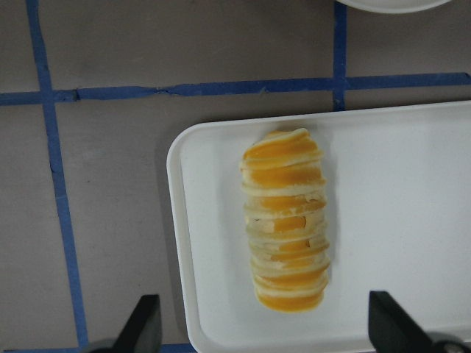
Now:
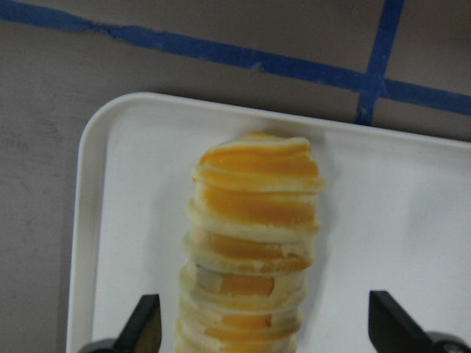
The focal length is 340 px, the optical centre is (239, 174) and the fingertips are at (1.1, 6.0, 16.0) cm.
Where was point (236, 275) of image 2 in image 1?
[282, 218]
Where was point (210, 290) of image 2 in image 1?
[268, 232]
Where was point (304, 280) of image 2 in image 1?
[324, 215]
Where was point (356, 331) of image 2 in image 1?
[370, 245]
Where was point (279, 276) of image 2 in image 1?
[307, 214]
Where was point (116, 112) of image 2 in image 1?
[183, 139]
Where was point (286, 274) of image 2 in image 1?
[312, 212]
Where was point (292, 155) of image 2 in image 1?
[298, 140]
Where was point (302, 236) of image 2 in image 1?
[316, 187]
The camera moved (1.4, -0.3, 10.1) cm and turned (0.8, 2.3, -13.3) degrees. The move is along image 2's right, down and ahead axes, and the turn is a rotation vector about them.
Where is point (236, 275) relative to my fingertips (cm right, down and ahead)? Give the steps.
Same point in image 1: (282, 218)
Lens distortion: small
Corrected for the turn = (282, 218) rotated by (-0.8, -2.3, 13.3) degrees = (257, 230)
Disparity in y = 230 - 275 = -45 px
Pixels from centre = 230 - 174 = 56 px
Depth = (focal length * move down - pixels from centre * move ahead) / disparity = (340 * (-0.3) - 56 * 10.1) / (-45) = (-102 - 565.6) / (-45) = -667.6 / (-45) = 14.8 cm
Right of the camera = (x - centre x) * depth / focal length = (236 - 239) * 14.8 / 340 = -0.1 cm
Down from the camera = (y - centre y) * depth / focal length = (275 - 174) * 14.8 / 340 = 4.4 cm
From the fingertips = (right, down, depth) - fingertips = (-0.1, 4.4, 14.8) - (1.1, 6.0, 16.0) = (-1.2, -1.6, -1.2) cm
Is that point where the fingertips would close? maybe
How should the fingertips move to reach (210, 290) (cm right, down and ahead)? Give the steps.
Same point in image 1: (268, 232)
Lens distortion: small
Corrected for the turn = (268, 232) rotated by (-0.8, -2.3, 13.3) degrees = (240, 240)
Disparity in y = 240 - 290 = -50 px
Pixels from centre = 240 - 174 = 66 px
Depth = (focal length * move down - pixels from centre * move ahead) / disparity = (340 * (-0.3) - 66 * 10.1) / (-50) = (-102 - 666.6) / (-50) = -768.6 / (-50) = 15.4 cm
Right of the camera = (x - centre x) * depth / focal length = (210 - 239) * 15.4 / 340 = -1.3 cm
Down from the camera = (y - centre y) * depth / focal length = (290 - 174) * 15.4 / 340 = 5.3 cm
From the fingertips = (right, down, depth) - fingertips = (-1.3, 5.3, 15.4) - (1.1, 6.0, 16.0) = (-2.4, -0.7, -0.6) cm
Is that point where the fingertips would close? maybe
